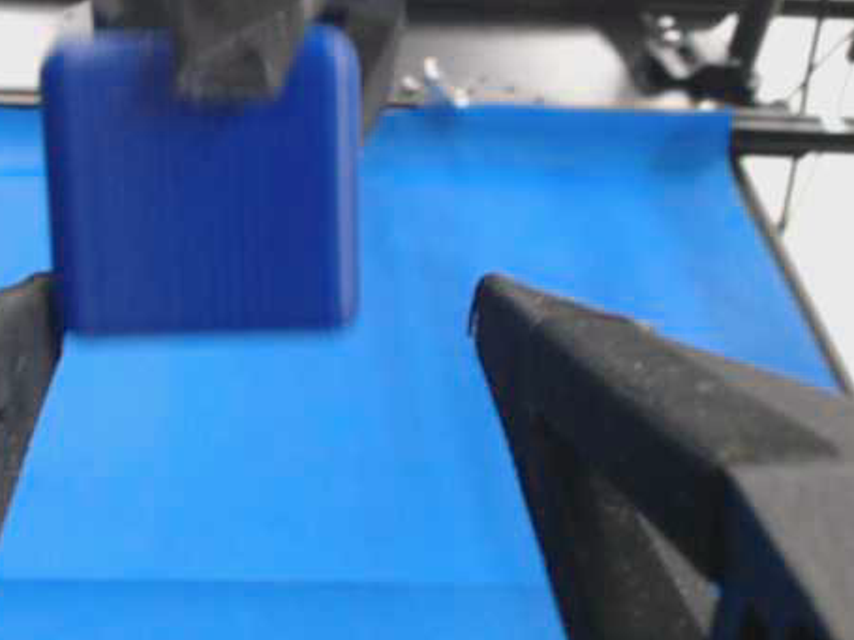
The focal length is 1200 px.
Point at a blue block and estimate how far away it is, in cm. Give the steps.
Position in the image: (205, 218)
Endpoints: (50, 184), (356, 176)
Size in the image = √((356 - 50)² + (184 - 176)²) = 306 px
Actual size ≈ 3.8 cm
Depth = focal length · actual size / size in the image = 1200 · 3.8 / 306 = 14.9 cm
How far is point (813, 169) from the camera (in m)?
0.725
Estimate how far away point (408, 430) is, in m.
0.544
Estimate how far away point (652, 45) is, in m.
0.821
